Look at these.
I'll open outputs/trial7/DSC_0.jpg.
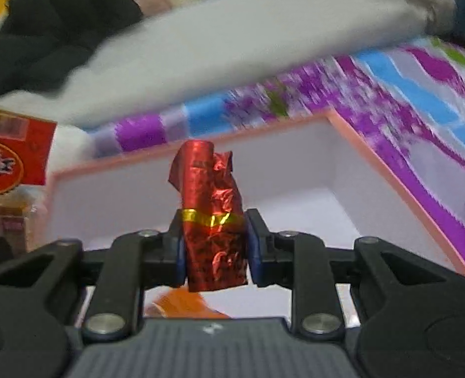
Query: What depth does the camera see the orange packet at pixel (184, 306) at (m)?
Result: 0.343 m
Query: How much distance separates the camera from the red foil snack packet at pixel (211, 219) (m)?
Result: 0.119 m
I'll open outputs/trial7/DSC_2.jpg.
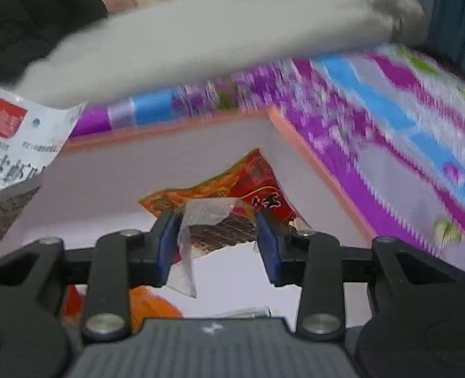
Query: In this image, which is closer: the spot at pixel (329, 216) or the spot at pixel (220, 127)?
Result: The spot at pixel (329, 216)
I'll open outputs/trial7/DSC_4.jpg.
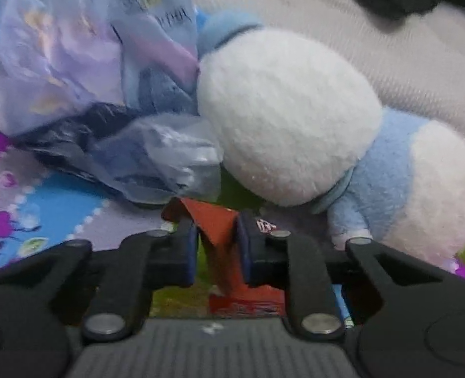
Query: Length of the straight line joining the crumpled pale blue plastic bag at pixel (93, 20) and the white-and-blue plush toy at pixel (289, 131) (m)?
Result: 0.170 m
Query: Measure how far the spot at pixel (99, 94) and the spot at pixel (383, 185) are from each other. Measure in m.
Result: 0.201 m
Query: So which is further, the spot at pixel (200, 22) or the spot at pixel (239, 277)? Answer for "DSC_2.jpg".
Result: The spot at pixel (200, 22)
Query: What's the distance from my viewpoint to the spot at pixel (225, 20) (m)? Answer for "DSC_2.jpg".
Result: 0.776 m
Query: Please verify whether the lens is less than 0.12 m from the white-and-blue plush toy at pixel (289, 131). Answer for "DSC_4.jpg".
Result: No
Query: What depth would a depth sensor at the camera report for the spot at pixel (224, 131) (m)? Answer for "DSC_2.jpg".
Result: 0.416 m
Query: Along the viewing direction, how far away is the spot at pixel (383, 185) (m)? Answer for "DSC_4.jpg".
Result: 0.238 m
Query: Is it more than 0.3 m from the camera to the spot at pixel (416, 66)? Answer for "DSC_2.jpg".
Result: Yes
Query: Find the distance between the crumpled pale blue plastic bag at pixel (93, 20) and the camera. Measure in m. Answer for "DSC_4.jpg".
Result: 0.247 m
